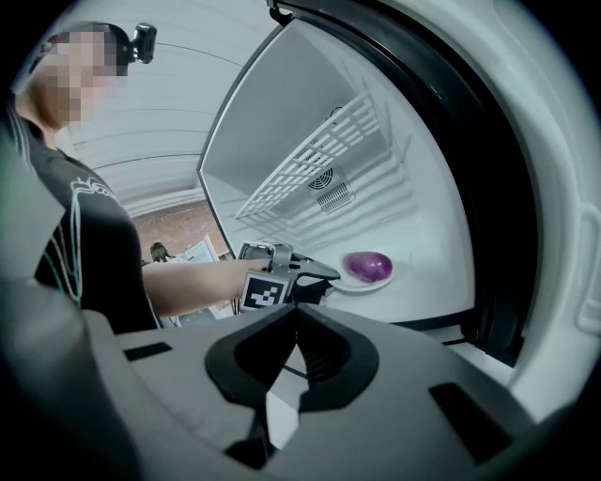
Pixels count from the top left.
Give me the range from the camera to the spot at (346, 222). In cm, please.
In this image, the depth of the spot at (346, 222) is roughly 35.2 centimetres.

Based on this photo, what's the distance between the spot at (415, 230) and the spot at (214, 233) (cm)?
Straight-line distance, the spot at (415, 230) to the spot at (214, 233): 314.6 centimetres.

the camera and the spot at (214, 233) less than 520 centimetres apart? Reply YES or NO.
YES

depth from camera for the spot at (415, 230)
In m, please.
From the lens, the spot at (415, 230) is about 0.257 metres away.

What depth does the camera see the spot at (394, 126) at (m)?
The spot at (394, 126) lies at roughly 0.120 metres from the camera.

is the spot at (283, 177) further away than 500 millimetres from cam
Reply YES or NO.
NO

